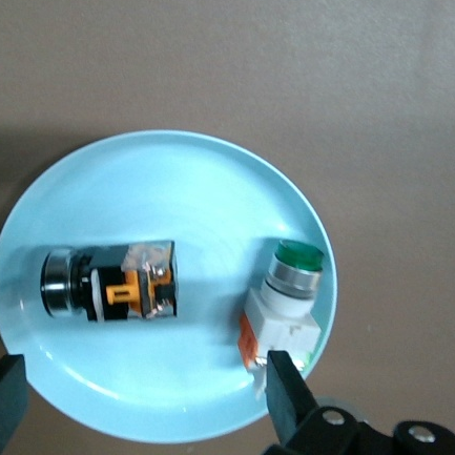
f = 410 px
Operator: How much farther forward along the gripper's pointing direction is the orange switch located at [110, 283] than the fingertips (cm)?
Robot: 3.6
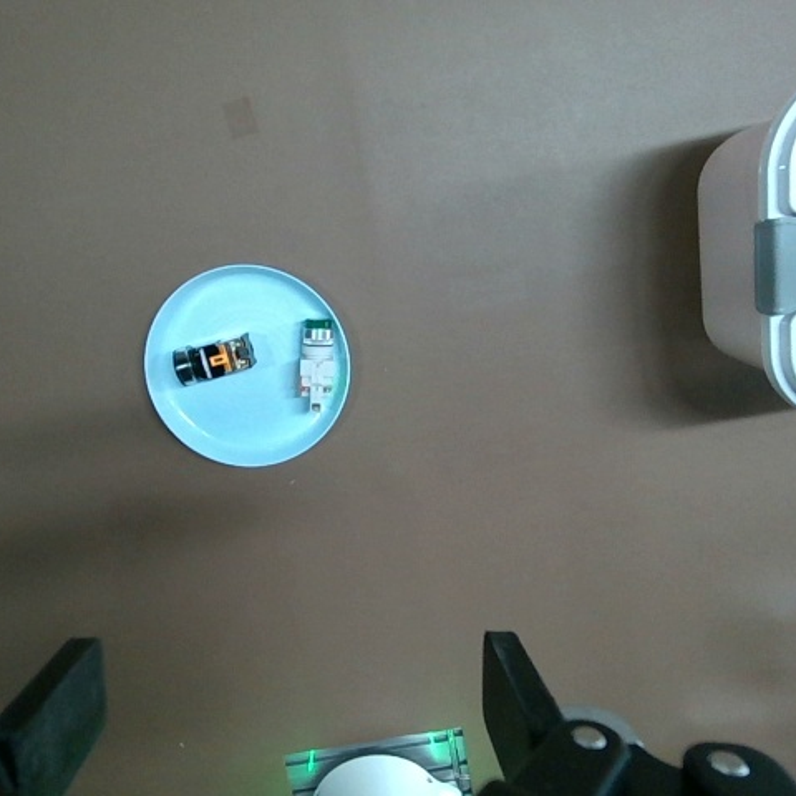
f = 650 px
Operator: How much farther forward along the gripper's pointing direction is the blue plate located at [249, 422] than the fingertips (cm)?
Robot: 44.1
